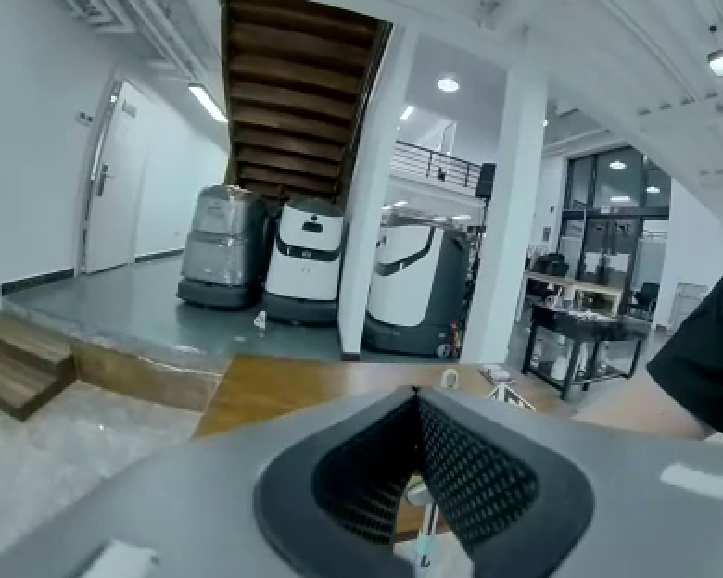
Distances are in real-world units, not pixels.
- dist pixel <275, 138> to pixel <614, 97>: 3.31 metres
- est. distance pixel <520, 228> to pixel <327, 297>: 1.63 metres
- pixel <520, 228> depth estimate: 1.57 metres
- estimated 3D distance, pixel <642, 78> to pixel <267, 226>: 3.72 metres
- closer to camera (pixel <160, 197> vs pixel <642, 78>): pixel <642, 78>
